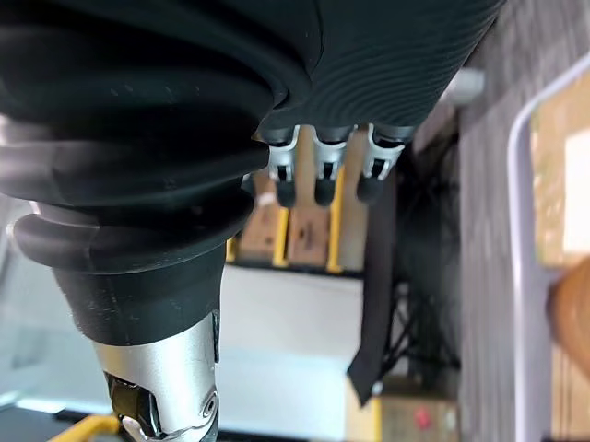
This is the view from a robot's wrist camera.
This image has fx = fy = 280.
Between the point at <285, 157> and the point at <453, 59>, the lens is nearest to the point at <453, 59>.
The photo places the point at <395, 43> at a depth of 2 inches.
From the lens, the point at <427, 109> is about 3 inches away.
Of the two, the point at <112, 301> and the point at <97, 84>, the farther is the point at <112, 301>.
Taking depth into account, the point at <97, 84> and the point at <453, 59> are 3 inches apart.
